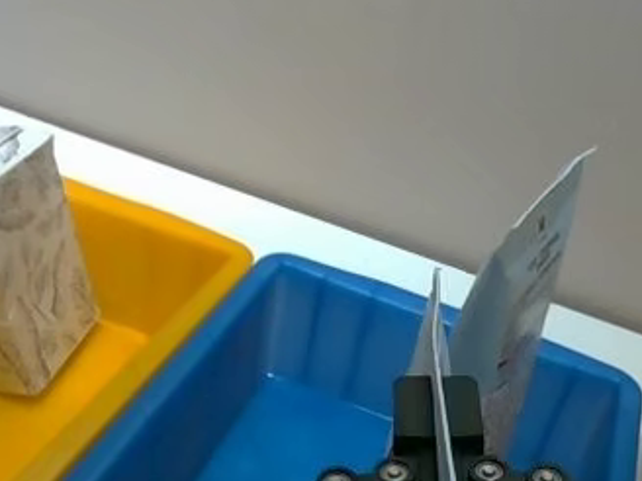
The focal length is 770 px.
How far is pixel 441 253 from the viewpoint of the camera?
0.51 meters

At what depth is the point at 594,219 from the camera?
17.87 inches

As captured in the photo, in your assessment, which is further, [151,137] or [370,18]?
[151,137]

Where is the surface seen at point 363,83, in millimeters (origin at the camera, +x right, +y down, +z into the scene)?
(26, -95, 476)

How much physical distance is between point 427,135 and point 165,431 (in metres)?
0.26

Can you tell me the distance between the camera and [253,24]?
0.49 meters

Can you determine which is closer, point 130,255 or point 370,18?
point 130,255

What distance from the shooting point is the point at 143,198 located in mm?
533

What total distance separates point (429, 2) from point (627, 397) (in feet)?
0.80

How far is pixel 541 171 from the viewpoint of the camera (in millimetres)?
454

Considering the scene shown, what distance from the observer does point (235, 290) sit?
0.34 metres

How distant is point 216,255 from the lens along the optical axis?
14.46 inches

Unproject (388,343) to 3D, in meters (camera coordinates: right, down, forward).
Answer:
(0.032, 0.048, 0.355)

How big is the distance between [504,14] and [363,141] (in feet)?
0.40

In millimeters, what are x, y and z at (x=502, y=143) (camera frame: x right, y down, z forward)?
(108, -58, 457)

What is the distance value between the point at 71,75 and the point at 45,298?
0.879 feet

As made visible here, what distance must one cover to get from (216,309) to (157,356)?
39 millimetres

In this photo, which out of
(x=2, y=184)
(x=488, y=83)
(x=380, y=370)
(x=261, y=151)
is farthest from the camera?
(x=261, y=151)

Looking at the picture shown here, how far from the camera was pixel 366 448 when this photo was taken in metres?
0.35

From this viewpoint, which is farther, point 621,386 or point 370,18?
point 370,18

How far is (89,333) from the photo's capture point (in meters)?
0.39

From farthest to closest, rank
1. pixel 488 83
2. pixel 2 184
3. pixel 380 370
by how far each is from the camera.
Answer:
pixel 488 83
pixel 380 370
pixel 2 184

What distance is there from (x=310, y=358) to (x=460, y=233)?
168mm
